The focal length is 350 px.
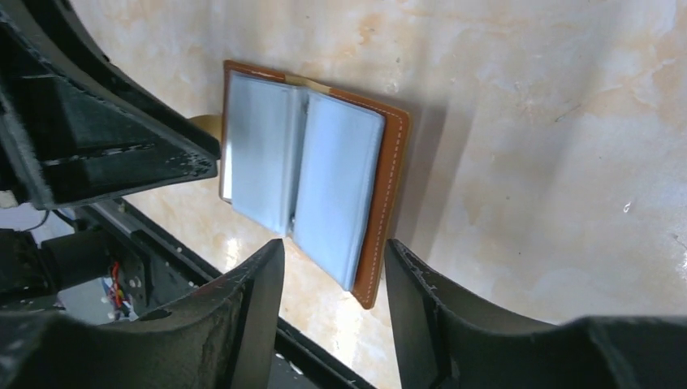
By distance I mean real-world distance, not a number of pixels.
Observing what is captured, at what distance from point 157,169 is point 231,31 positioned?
10.8 cm

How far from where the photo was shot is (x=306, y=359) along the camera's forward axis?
27.0cm

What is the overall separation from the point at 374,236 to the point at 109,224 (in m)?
0.41

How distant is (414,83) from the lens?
167 millimetres

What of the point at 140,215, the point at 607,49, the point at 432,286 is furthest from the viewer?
the point at 140,215

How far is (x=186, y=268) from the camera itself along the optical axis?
0.36 metres

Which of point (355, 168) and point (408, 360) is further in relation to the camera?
point (355, 168)

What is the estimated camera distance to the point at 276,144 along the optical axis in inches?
8.46

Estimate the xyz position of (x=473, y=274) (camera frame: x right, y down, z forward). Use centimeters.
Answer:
(6.3, 3.9, 17.0)

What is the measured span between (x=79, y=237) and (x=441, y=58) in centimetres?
45.7

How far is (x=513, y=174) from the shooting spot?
149 mm

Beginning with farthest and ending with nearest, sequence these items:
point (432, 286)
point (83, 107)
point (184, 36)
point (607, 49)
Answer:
point (184, 36)
point (83, 107)
point (607, 49)
point (432, 286)

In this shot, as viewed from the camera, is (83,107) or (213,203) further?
(213,203)

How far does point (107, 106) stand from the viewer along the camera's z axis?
6.80 inches

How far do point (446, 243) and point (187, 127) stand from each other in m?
0.17

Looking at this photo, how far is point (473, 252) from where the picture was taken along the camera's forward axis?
0.549ft

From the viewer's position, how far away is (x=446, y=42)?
154 mm

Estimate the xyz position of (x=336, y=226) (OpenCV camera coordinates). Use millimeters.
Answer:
(-4, 17, 188)

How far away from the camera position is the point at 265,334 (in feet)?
0.36

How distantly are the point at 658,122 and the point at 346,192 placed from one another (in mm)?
125

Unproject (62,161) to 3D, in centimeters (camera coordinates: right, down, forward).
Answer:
(-13.7, -1.6, 17.0)

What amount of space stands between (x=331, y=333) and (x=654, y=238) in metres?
0.18

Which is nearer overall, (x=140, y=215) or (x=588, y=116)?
(x=588, y=116)
